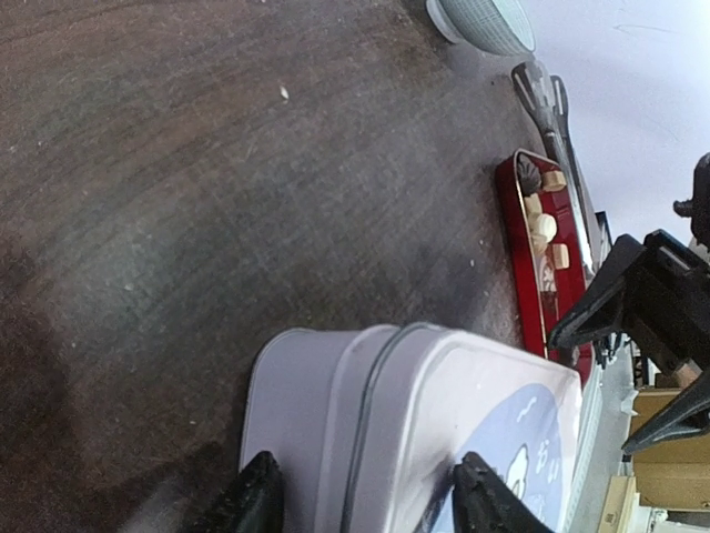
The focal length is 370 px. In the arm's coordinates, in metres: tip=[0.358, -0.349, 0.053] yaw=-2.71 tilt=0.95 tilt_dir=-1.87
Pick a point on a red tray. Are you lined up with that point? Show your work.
Red tray: pixel (548, 291)
Where the gripper would land if it went straight down: (369, 471)
Error right in the picture ≈ 0.272 m
Error up in the picture ≈ 0.092 m
Picture right, in the arm's axes = (cos(yaw), sin(yaw)) = (cos(-2.71), sin(-2.71)) = (-0.908, -0.418)
Picture up, in the arm's axes = (-sin(yaw), cos(yaw)) = (0.418, -0.908)
Move = error right × picture right + error up × picture up = 0.272 × (-0.908, -0.418) + 0.092 × (0.418, -0.908) = (-0.209, -0.197) m
New position = tip + move = (0.358, -0.349) + (-0.209, -0.197) = (0.149, -0.546) m
Length of the move = √((-0.209)² + (-0.197)²) = 0.287 m
Lined up (within 0.02 m)? 0.287 ≥ 0.02, so no
